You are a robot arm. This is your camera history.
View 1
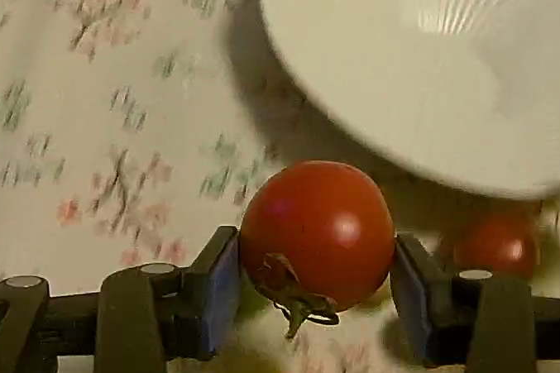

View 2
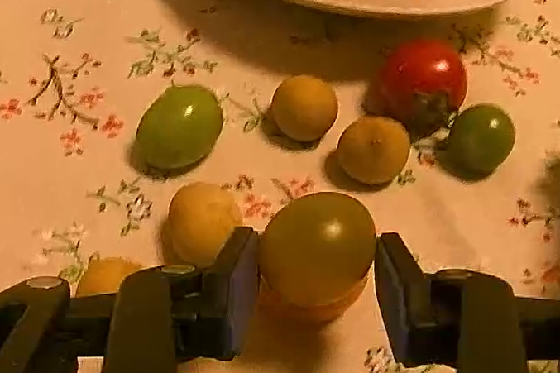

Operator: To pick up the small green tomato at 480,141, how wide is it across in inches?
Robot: 1.0 in.
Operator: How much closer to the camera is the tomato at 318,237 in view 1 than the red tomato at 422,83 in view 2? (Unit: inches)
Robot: 4.4 in.
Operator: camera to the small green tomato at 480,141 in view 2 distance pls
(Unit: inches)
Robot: 9.3 in.
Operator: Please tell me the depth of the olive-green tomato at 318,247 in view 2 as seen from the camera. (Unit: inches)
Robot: 5.7 in.
